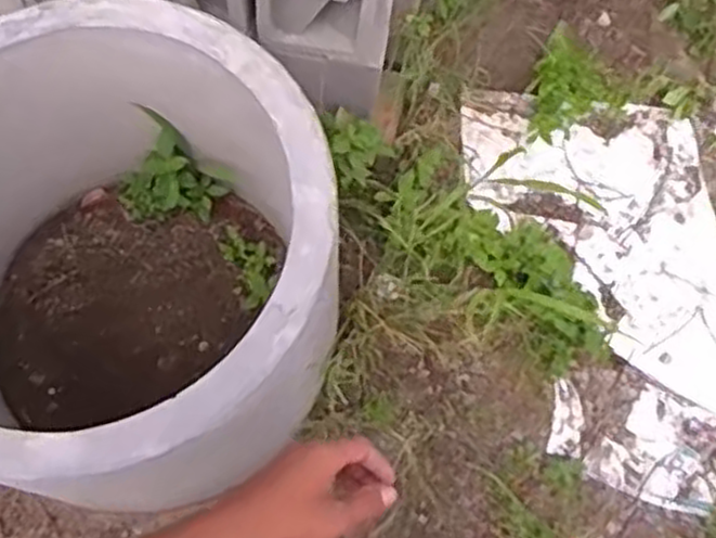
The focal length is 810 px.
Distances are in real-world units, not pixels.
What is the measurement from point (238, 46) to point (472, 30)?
0.710 meters

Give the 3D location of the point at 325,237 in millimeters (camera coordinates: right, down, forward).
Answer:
(-45, -44, 1075)

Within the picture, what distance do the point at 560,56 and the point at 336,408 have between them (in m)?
0.785

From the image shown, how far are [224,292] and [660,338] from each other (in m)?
0.825

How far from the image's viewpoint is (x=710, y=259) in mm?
1623

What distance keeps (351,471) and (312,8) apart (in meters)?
0.916

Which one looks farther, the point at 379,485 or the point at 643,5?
the point at 643,5

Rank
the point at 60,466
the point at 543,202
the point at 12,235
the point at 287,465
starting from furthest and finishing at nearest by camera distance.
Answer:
the point at 543,202 → the point at 12,235 → the point at 60,466 → the point at 287,465

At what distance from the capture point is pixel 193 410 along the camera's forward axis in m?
1.010

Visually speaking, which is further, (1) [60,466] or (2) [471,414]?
(2) [471,414]

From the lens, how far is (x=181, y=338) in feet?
4.995

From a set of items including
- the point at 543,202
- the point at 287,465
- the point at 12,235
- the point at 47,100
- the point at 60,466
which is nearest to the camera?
the point at 287,465

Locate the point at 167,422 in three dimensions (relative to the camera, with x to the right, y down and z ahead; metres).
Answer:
(-0.238, 0.188, 1.006)

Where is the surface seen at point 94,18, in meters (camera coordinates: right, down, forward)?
(-0.402, -0.380, 1.198)

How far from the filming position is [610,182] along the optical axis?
5.526 ft

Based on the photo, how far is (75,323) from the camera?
1.513 meters

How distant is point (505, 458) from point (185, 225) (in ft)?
2.405

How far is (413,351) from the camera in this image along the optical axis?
1.527m

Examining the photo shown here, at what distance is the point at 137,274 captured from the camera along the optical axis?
1.544 m

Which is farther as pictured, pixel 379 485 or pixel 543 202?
pixel 543 202

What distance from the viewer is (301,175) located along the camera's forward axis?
1102 millimetres

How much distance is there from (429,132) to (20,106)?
30.90 inches

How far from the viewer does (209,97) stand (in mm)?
1414
